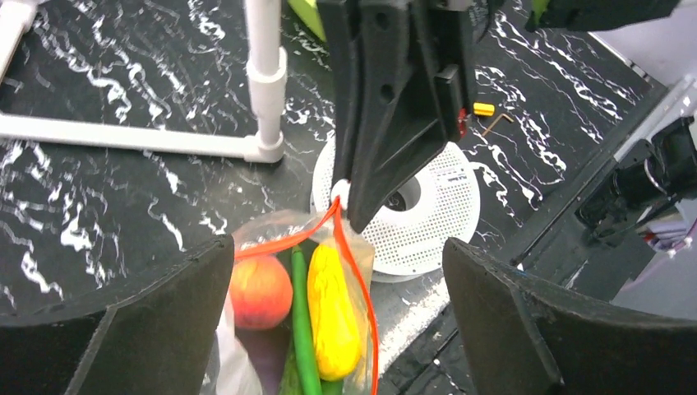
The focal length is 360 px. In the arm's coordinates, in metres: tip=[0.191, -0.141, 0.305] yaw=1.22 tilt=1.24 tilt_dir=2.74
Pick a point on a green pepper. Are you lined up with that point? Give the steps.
Green pepper: pixel (301, 330)
Going straight down, the gripper lands at: (308, 290)
Gap right in the image ~ -0.005 m
Gap up in the image ~ -0.033 m
Image right, in the arm's axes = (cos(yaw), sin(yaw)) = (cos(1.22), sin(1.22)) = (0.344, 0.939)
Image up, in the arm's axes = (-sin(yaw), cos(yaw)) = (-0.939, 0.344)
Move = gap right * image right + gap up * image up = -0.005 * (0.344, 0.939) + (-0.033) * (-0.939, 0.344) = (0.029, -0.016) m
New position = tip + move = (0.191, -0.141) + (0.029, -0.016) = (0.220, -0.157) m
Length of the move = sqrt(0.029**2 + (-0.016)**2) = 0.033 m
Lined up (within 0.02 m)? 0.033 >= 0.02, so no
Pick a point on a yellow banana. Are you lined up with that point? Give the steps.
Yellow banana: pixel (333, 313)
Going straight down, the gripper lands at: (308, 290)
Gap right in the image ~ 0.021 m
Gap up in the image ~ -0.019 m
Image right, in the arm's axes = (cos(yaw), sin(yaw)) = (cos(1.22), sin(1.22)) = (0.344, 0.939)
Image up, in the arm's axes = (-sin(yaw), cos(yaw)) = (-0.939, 0.344)
Move = gap right * image right + gap up * image up = 0.021 * (0.344, 0.939) + (-0.019) * (-0.939, 0.344) = (0.025, 0.013) m
New position = tip + move = (0.191, -0.141) + (0.025, 0.013) = (0.216, -0.128) m
Length of the move = sqrt(0.025**2 + 0.013**2) = 0.028 m
Lined up (within 0.02 m)? 0.028 >= 0.02, so no
